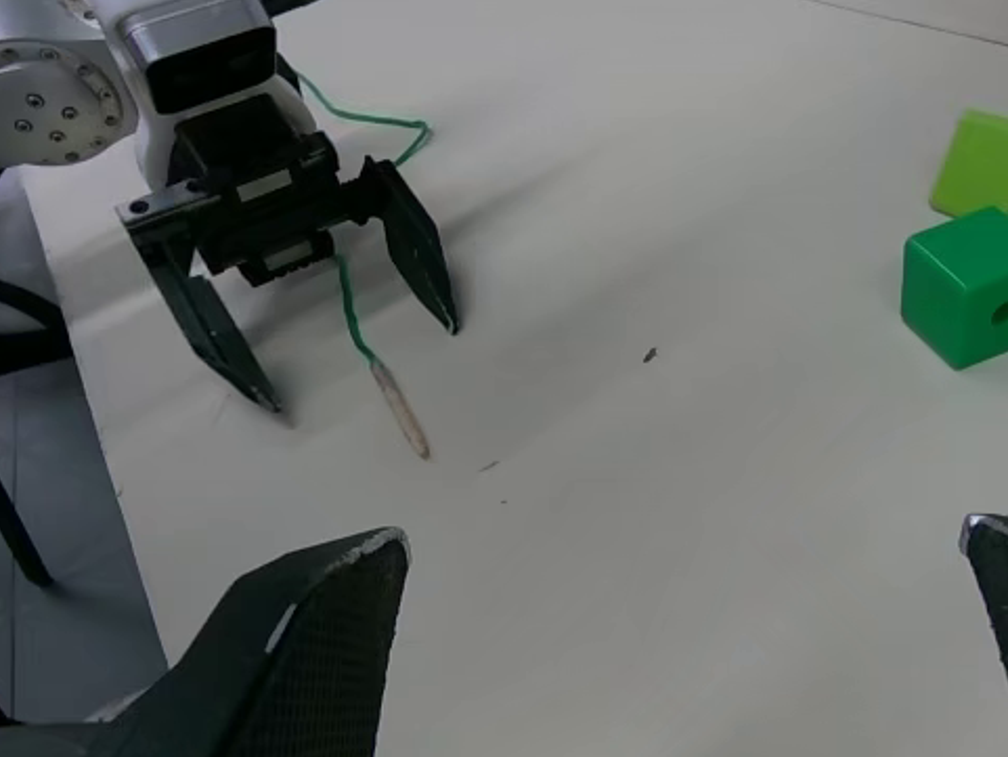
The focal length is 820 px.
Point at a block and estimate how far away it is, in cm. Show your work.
Pixel: (979, 277)
Edges: (955, 221), (1005, 350)
Apparent size = √((1005 − 955)² + (350 − 221)²) = 138 px
Real size ≈ 3.8 cm
Distance from the camera = focal length × real size ÷ apparent size = 820 × 3.8 ÷ 138 = 22.6 cm
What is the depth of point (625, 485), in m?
0.22
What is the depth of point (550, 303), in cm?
28.9
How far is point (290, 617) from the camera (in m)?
0.07
